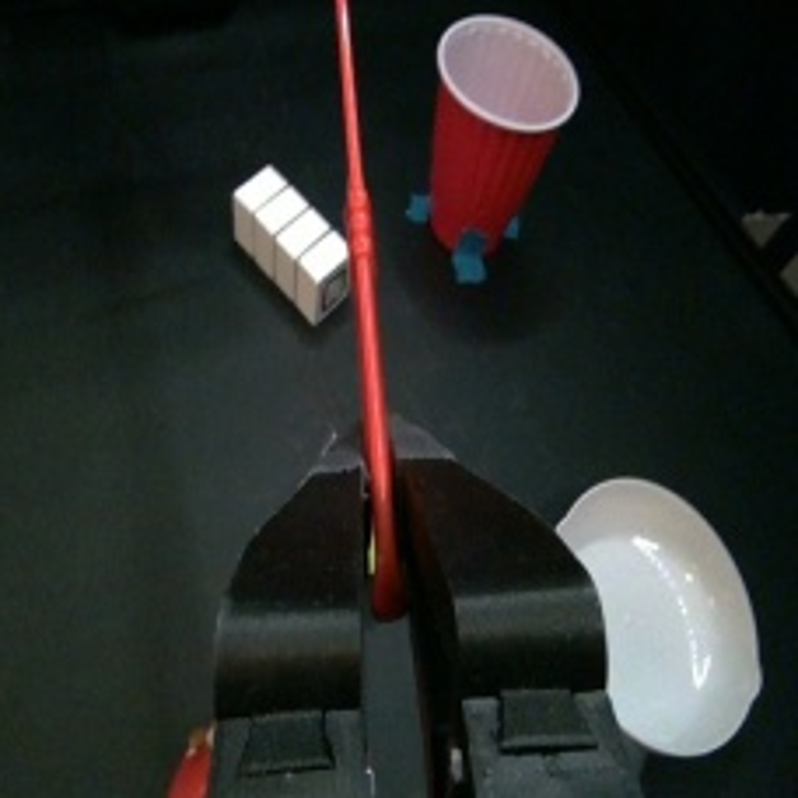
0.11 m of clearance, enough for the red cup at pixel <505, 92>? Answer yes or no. yes
